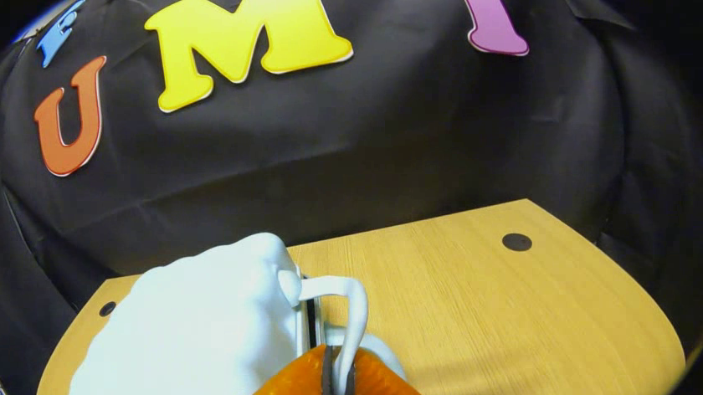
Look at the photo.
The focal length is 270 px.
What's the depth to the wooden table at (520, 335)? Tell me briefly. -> The wooden table at (520, 335) sits 8.5 inches from the camera.
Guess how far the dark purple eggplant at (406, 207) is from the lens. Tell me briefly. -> The camera can't see the dark purple eggplant from here.
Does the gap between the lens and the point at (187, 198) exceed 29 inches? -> No.
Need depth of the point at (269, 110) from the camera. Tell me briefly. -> The depth of the point at (269, 110) is 15.4 inches.
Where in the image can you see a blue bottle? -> This image doesn't seem to have a blue bottle in it.
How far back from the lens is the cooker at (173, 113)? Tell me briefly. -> I don't see the cooker anywhere in the frame.
